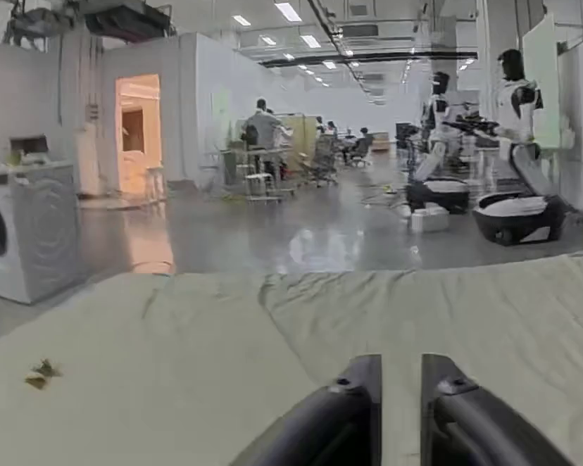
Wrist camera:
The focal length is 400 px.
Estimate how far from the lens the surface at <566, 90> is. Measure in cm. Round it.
338 centimetres.
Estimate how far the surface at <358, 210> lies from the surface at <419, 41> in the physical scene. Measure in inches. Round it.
182 inches.
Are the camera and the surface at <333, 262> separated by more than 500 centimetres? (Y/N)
N.
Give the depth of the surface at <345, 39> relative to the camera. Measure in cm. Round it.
747 centimetres.
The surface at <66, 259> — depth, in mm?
2599 millimetres.
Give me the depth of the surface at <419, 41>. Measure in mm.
7191 millimetres.
